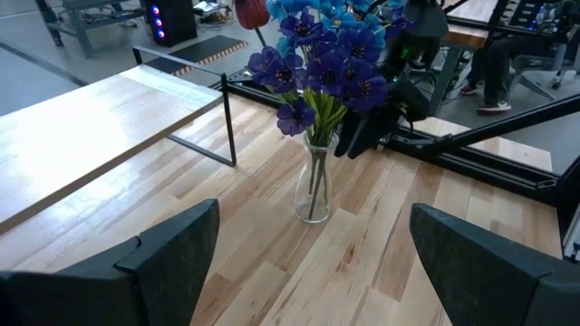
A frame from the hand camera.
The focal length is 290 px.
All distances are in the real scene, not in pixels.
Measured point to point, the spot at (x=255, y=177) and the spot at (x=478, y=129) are 41.4 centimetres apart.
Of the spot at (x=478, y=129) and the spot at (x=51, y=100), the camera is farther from the spot at (x=478, y=129).
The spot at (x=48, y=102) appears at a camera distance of 41.1 centimetres.
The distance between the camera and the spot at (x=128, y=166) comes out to 54.1 centimetres.
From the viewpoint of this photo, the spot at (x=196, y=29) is 340.7 centimetres away.
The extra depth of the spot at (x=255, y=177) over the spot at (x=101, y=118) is 14.3 centimetres.
